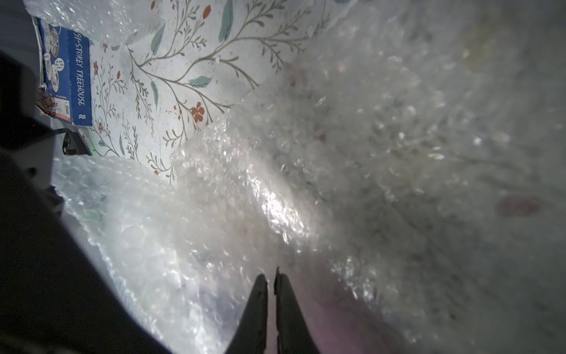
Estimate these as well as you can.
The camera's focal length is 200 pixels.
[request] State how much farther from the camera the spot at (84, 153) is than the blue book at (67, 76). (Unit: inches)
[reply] 2.0 inches
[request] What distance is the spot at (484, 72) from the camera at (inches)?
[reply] 2.7 inches
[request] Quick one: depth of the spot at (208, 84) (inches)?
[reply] 5.9 inches
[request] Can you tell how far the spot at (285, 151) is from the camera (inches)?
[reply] 4.6 inches
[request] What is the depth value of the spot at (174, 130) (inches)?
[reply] 7.2 inches
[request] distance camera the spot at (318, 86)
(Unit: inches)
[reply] 4.1 inches
